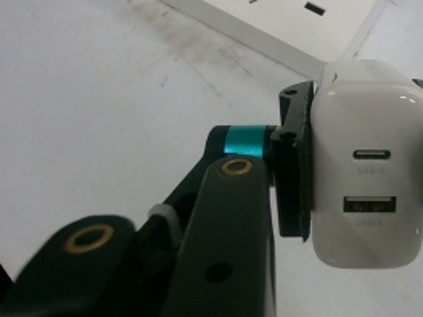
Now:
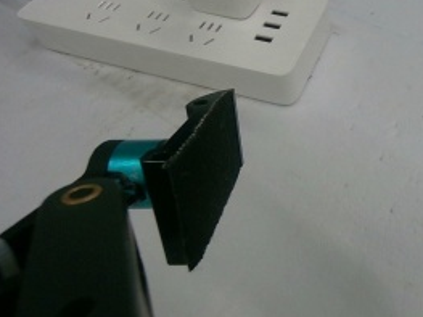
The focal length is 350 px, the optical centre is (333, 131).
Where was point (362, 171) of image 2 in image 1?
hidden
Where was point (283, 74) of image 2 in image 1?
[330, 61]
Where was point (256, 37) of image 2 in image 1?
[307, 5]
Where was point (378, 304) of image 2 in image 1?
[376, 308]
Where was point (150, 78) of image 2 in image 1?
[186, 19]
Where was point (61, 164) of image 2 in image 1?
[96, 105]
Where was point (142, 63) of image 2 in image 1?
[179, 3]
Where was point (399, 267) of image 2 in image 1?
[402, 279]
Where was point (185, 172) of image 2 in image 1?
on the gripper
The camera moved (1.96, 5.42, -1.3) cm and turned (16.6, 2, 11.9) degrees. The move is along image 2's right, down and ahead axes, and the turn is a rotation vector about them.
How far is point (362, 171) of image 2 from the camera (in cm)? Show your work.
In image 1: hidden, so can't triangulate
Estimated depth: about 20.7 cm
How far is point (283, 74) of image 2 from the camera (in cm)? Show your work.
In image 1: (330, 61)
Lens distortion: small
Without the rotation = (330, 61) rotated by (-16.6, -2, -11.9) degrees = (314, 166)
Shift in y = 166 - 74 = 92 px
Pixels from centre = 166 - 131 = 35 px
Depth = (focal length * move down - pixels from centre * move ahead) / shift = (350 * 5.42 - 35 * (-1.3)) / 92 = (1897 - (-45.5)) / 92 = 1942.5 / 92 = 21.1 cm
